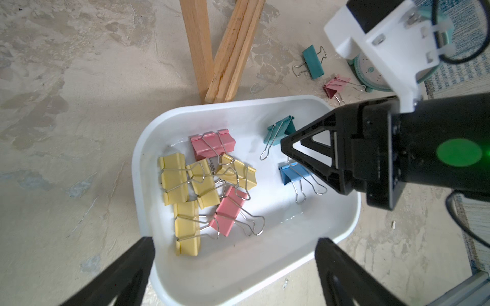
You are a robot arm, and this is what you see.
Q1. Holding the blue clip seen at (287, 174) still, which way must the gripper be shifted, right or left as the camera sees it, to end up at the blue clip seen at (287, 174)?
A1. right

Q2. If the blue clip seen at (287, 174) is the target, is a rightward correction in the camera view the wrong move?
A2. no

